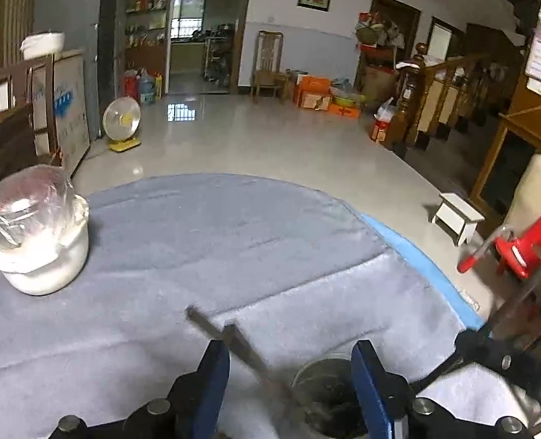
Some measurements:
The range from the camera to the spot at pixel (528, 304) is 1.3 m.
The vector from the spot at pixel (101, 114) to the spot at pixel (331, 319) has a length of 2.9 m.
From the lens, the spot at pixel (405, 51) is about 4.4 m away.
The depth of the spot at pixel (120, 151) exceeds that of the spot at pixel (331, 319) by 1.9 m.
